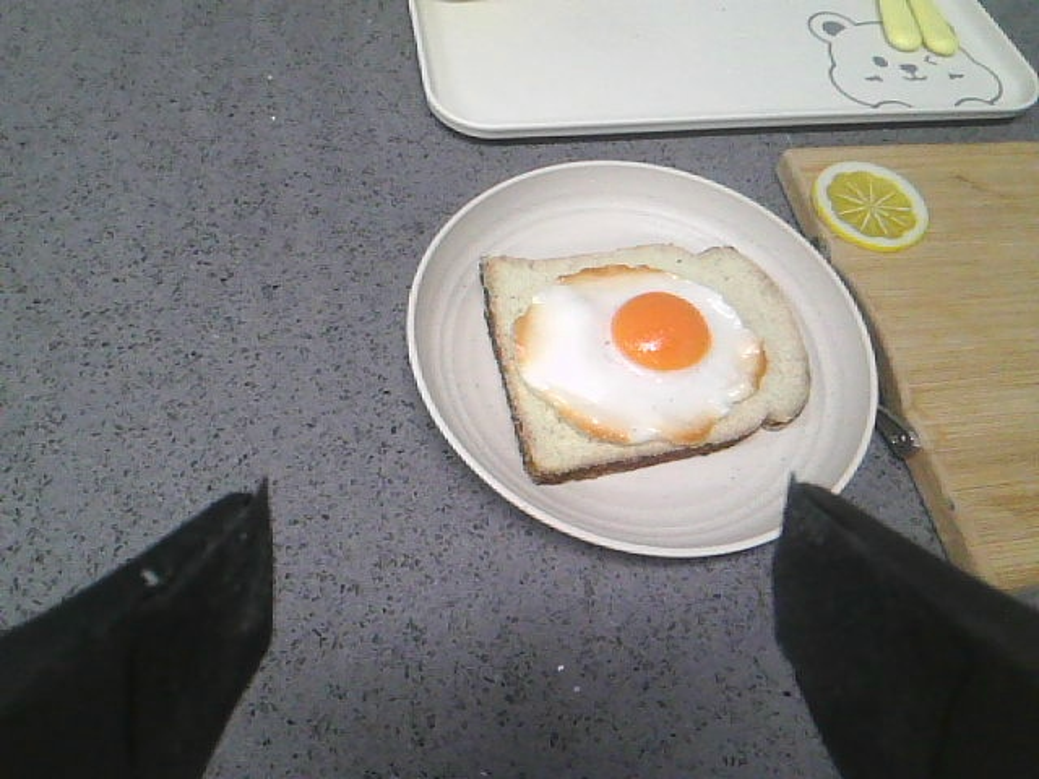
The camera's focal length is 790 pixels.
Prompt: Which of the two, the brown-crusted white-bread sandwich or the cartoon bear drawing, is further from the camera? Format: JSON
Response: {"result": "cartoon bear drawing"}

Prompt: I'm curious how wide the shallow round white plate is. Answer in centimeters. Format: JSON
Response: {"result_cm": 19.6}

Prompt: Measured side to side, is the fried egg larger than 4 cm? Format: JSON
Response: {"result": true}

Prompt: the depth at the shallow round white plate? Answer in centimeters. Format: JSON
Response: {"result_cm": 31.7}

